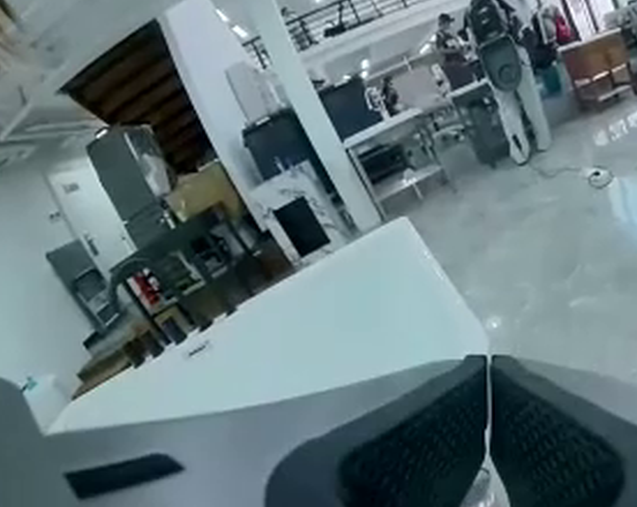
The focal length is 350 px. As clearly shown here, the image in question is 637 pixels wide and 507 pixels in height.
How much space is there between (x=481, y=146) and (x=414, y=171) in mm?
720

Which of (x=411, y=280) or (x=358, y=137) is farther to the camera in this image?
(x=358, y=137)

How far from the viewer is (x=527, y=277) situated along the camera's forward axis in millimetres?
1298

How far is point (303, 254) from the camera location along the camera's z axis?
2.997 m

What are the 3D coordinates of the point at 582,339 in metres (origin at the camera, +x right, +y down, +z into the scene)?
(0.773, 0.314, 0.864)

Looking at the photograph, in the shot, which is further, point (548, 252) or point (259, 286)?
point (259, 286)

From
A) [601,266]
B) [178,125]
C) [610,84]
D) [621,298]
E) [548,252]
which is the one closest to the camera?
[621,298]

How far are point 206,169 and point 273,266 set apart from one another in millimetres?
1097

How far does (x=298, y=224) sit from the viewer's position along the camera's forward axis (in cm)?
291.0

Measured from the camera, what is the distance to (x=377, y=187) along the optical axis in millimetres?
3295

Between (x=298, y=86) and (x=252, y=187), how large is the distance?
3.643 ft

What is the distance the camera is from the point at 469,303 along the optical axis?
56.06 inches

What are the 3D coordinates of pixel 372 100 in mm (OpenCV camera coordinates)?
(432, -1442, 3134)

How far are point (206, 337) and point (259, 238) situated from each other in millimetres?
2719

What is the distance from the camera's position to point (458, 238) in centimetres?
201.6

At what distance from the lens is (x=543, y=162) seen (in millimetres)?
2244

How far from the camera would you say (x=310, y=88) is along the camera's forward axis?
294.5 centimetres

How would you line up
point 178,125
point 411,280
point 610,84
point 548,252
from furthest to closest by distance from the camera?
point 178,125 > point 610,84 > point 548,252 > point 411,280

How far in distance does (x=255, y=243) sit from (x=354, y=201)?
1.128 meters

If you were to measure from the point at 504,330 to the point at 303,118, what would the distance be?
252.1 centimetres

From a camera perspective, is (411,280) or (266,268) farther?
(266,268)

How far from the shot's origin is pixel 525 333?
107.1 centimetres

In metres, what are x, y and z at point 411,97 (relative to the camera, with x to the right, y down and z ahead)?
(0.907, -1.678, 3.453)
